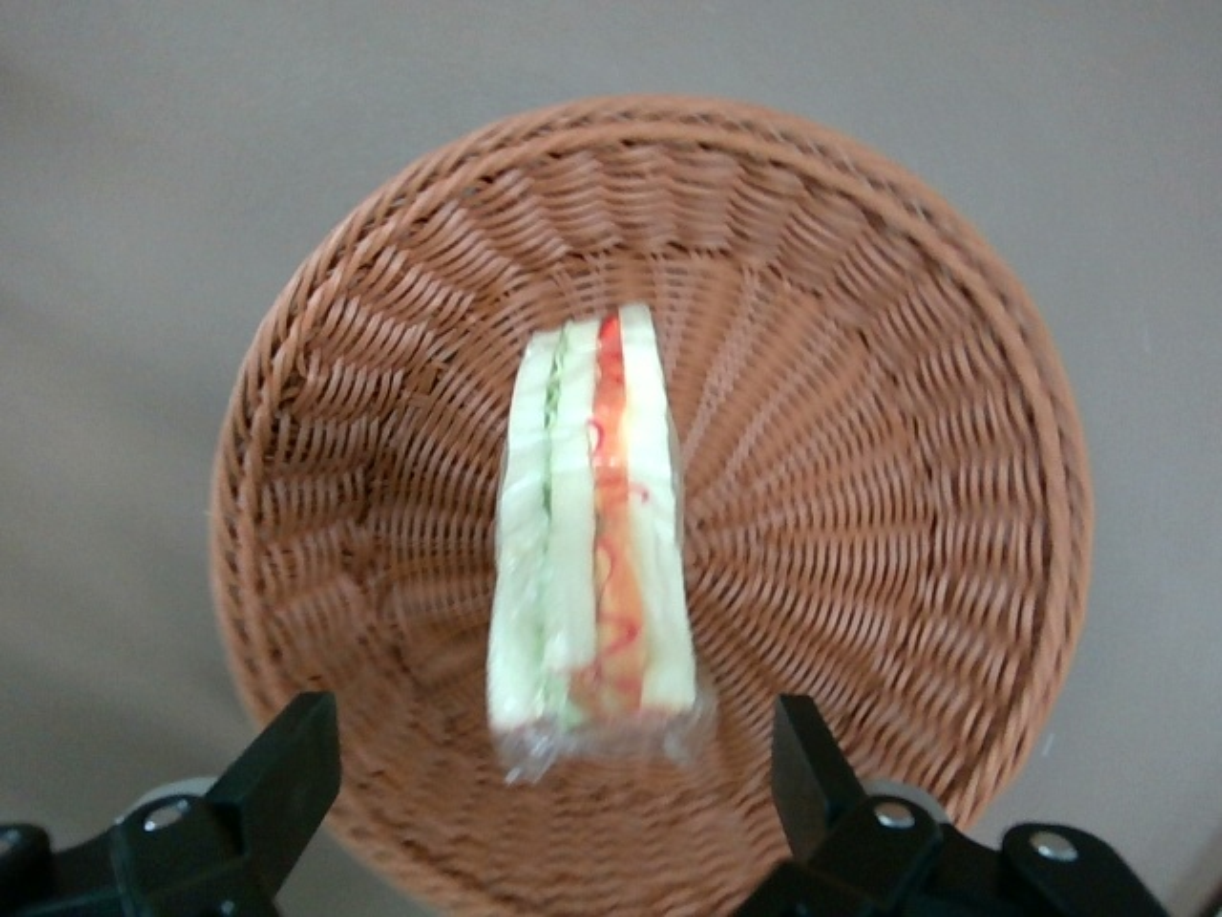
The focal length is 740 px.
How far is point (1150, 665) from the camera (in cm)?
30.9
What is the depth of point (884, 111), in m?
0.279
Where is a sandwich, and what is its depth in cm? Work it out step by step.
Position in the image: (587, 543)
Endpoints: (495, 553), (681, 527)
Apparent size = √((681 − 495)² + (553 − 527)²) = 188 px
Real size ≈ 5.2 cm
Depth = focal length × real size ÷ apparent size = 740 × 5.2 ÷ 188 = 20.5 cm
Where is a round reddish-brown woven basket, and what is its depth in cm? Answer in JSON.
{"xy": [879, 381], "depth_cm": 28.1}
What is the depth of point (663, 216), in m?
0.261
